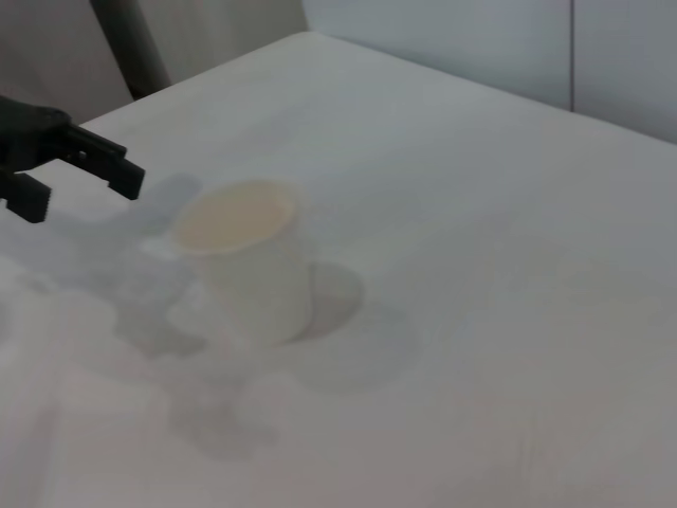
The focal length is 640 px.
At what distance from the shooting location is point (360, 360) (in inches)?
13.61

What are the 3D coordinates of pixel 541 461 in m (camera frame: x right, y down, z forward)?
(0.084, 0.089, 0.280)

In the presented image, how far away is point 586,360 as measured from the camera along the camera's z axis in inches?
12.53

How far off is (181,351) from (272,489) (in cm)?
11.7

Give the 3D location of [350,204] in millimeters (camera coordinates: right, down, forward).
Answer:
(4, -37, 468)

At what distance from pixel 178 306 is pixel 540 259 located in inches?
8.94

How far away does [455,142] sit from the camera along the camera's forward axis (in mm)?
511

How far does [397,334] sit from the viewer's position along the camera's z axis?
1.165 feet

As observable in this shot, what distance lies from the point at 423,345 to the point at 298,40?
0.536m

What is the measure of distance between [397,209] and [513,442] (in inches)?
8.08

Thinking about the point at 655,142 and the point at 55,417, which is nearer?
the point at 55,417

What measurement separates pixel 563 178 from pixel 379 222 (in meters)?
0.131

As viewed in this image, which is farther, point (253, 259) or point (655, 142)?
point (655, 142)

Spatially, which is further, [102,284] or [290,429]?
[102,284]

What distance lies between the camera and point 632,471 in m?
0.269

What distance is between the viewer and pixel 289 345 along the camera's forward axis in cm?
36.5

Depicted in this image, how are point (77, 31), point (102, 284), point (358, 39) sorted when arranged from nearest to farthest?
point (102, 284) < point (358, 39) < point (77, 31)

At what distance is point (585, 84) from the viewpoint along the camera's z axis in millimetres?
499

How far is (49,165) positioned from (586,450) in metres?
0.542

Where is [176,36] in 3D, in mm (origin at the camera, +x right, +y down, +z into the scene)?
(-408, -527, 1554)

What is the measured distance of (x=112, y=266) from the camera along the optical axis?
1.518 feet

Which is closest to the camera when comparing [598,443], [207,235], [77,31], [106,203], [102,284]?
[598,443]

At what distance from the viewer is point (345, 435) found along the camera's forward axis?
30.8 cm
